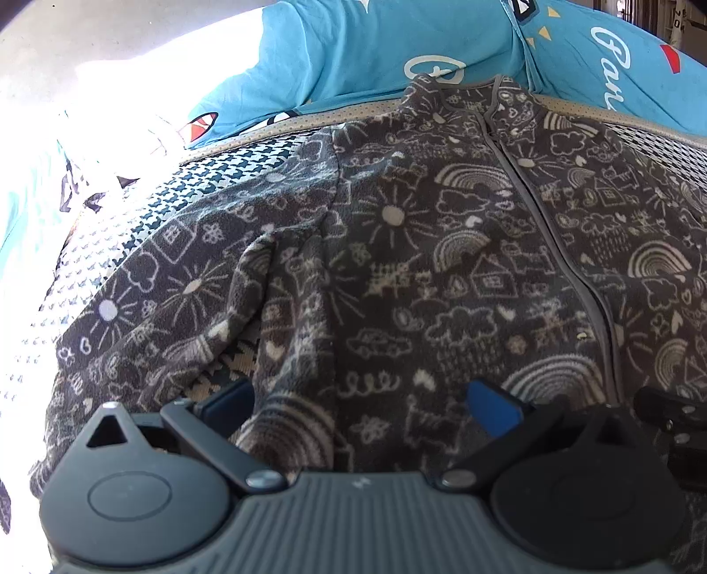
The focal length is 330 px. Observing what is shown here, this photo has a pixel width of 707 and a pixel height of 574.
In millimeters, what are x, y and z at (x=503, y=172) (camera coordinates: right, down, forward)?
(116, -108, 237)

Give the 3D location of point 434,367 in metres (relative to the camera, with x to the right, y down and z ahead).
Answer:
(0.036, 0.031, 0.159)

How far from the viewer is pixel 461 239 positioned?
0.202m

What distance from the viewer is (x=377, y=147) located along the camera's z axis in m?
0.264

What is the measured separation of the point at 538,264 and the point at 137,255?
0.925ft

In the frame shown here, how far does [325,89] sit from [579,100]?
0.352 metres

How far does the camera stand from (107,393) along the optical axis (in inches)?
6.38

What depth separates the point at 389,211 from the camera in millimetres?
217

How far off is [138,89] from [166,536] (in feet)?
1.723

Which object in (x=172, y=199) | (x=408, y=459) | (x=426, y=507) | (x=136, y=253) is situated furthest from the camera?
(x=172, y=199)

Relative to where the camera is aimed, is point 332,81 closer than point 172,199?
No

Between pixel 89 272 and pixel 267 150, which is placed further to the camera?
pixel 267 150

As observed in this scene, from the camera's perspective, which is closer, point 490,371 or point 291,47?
point 490,371

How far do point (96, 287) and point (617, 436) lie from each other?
36.2cm

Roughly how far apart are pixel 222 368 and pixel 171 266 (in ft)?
0.299

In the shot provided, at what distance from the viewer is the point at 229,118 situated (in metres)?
0.358

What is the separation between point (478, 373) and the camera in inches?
6.13

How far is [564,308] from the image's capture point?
0.159 meters

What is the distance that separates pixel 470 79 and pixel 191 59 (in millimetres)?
367

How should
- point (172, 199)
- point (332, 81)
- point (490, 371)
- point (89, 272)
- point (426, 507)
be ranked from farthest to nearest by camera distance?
point (332, 81) → point (172, 199) → point (89, 272) → point (490, 371) → point (426, 507)

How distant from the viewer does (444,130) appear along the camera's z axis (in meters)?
0.274

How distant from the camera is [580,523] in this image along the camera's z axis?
4.0 cm

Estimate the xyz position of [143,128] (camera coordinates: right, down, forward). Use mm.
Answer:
(-317, -257, 351)
